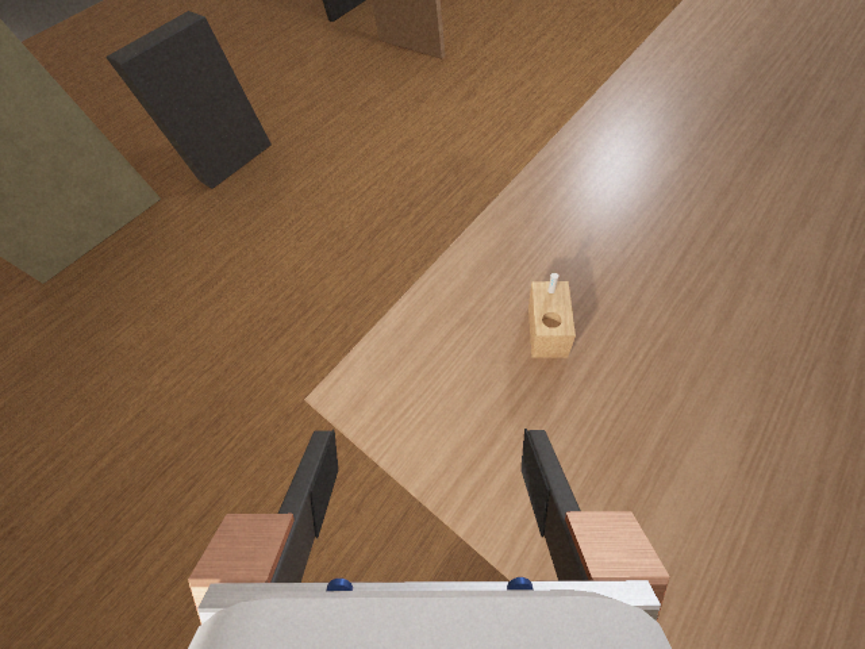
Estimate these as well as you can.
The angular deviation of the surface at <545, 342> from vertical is 1°.
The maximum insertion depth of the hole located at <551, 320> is 1.2 centimeters.
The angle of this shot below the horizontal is 58°.
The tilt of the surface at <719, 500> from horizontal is 0°.
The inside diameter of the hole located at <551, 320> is 1.8 centimeters.
